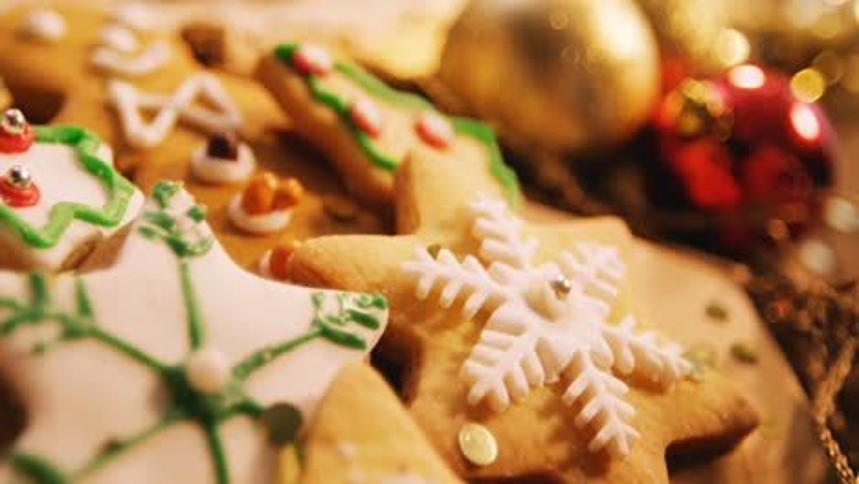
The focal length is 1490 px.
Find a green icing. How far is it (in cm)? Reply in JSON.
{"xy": [408, 105], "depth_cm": 34.5}
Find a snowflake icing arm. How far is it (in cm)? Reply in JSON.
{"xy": [456, 281], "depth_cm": 28.3}
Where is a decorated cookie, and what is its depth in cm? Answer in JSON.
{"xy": [371, 121], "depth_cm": 32.6}
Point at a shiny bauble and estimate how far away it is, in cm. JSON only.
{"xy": [742, 158], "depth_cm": 39.5}
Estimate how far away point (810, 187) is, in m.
0.395
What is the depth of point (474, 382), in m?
0.273
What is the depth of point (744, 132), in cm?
39.5
